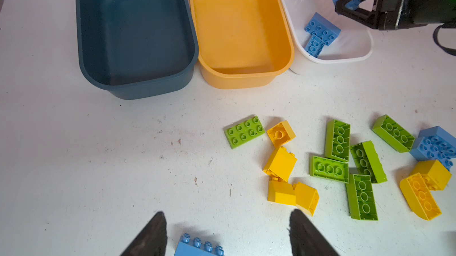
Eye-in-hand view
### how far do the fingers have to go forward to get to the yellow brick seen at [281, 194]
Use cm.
13.7 cm

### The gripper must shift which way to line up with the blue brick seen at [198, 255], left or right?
left

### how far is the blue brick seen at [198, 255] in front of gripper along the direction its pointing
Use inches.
3.1 in

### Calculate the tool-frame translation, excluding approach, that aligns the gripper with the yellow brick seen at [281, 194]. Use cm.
right 8.4 cm; down 13.3 cm

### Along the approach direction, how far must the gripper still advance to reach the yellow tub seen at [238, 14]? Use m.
0.391 m

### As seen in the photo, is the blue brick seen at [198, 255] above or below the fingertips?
below

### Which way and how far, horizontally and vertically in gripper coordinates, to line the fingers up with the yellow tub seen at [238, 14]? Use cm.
right 3.2 cm; up 8.6 cm

